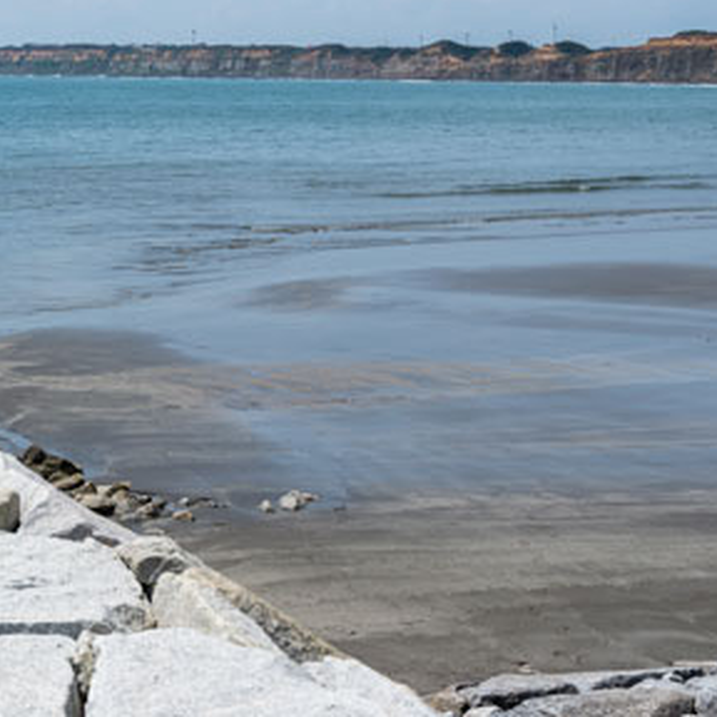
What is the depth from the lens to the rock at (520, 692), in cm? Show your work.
Edges: (464, 707), (572, 681)
Physical size across the view: about 33.2 cm
Apparent size = sqrt((572 - 464)^2 + (707 - 681)^2) = 111 px
Focal length: about 1420 px
Distance from the camera = focal length * physical size / apparent size = 1420 * 33.2 / 111 = 424.7 cm
